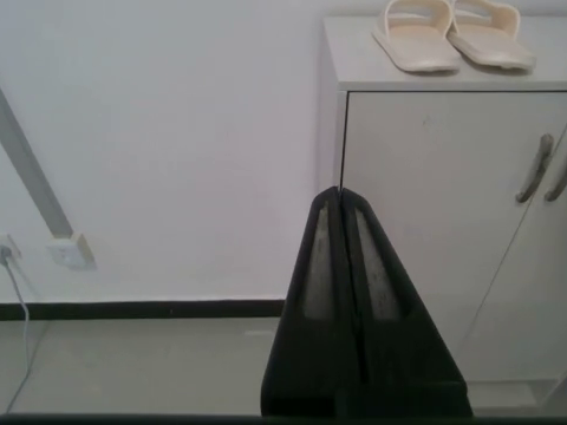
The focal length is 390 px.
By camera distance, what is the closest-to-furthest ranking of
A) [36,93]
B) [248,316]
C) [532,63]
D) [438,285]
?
[532,63], [438,285], [36,93], [248,316]

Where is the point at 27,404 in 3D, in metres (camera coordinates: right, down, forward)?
(-0.514, 0.387, 0.796)

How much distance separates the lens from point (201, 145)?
0.656 metres

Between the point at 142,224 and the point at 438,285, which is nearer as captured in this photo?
the point at 438,285

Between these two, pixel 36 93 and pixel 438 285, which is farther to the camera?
pixel 36 93

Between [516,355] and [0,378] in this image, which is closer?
[516,355]

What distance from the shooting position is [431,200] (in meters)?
0.415

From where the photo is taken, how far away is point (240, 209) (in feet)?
2.408

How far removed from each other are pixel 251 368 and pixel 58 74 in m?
0.653

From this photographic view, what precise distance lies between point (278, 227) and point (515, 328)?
0.442 m

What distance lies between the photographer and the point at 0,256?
2.620ft

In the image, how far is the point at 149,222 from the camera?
75.6cm

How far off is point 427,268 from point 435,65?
10.10 inches

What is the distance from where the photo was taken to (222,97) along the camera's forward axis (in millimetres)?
608

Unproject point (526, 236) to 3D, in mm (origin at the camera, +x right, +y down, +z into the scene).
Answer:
(296, 30, 450)

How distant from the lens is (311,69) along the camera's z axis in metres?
0.577

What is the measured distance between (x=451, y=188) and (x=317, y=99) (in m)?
0.277

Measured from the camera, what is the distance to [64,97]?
0.609 m

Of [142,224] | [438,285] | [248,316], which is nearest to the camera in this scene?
[438,285]

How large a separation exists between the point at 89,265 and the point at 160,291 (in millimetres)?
154

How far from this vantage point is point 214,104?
2.015 feet

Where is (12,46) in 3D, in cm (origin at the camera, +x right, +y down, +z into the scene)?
(-38.3, -23.5, 56.7)

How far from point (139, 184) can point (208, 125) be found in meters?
0.176
